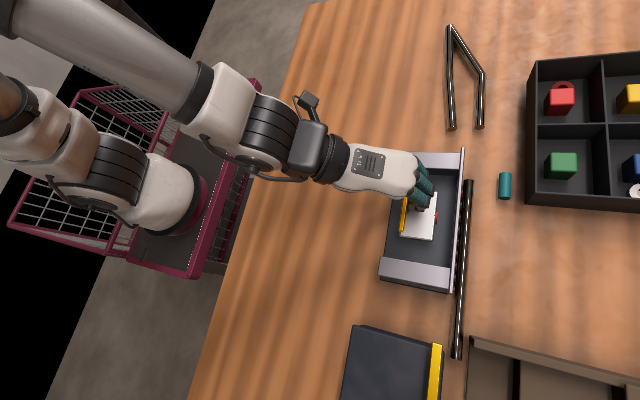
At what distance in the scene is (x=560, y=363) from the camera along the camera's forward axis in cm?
29.8

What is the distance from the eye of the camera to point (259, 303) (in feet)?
1.67

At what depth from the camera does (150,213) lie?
53.5cm

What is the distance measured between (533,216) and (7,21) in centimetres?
57.3

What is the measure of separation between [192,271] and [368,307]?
1.237 ft

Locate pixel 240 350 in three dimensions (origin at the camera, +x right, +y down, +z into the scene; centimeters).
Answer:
(-14.2, 27.0, 49.3)

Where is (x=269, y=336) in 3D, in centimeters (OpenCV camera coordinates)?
(-8.9, 23.9, 48.2)

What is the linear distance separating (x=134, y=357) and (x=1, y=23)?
1.98 metres

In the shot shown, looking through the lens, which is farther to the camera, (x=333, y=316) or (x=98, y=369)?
(x=98, y=369)

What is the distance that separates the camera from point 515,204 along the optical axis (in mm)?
413

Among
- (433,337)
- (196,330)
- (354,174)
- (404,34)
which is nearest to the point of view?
(354,174)

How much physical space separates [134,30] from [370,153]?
0.846 feet

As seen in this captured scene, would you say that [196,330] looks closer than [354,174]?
No

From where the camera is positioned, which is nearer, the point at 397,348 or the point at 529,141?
the point at 397,348

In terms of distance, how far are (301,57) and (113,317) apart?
2.02 metres

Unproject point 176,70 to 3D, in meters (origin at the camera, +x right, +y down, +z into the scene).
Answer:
(-0.122, -0.110, 0.235)

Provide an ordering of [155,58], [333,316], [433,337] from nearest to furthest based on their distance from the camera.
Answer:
[155,58]
[433,337]
[333,316]

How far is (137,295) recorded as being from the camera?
1764mm

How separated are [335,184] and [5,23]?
0.30 meters

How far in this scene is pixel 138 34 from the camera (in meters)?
0.22

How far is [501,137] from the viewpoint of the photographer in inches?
17.81

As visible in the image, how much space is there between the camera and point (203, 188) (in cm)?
62.8

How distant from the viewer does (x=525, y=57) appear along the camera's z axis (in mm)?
483
